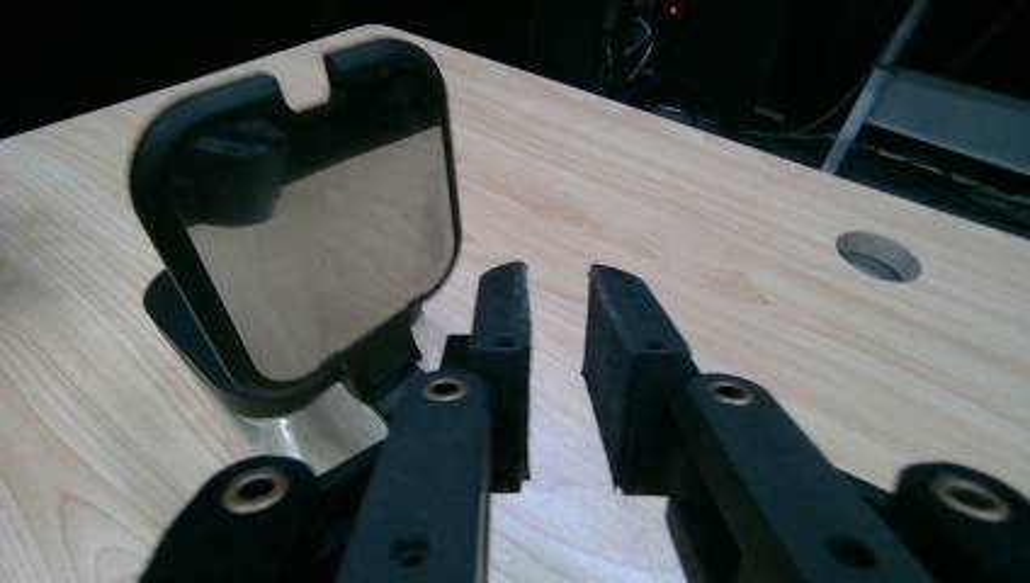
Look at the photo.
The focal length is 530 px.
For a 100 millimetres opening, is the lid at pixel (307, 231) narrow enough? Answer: Yes.
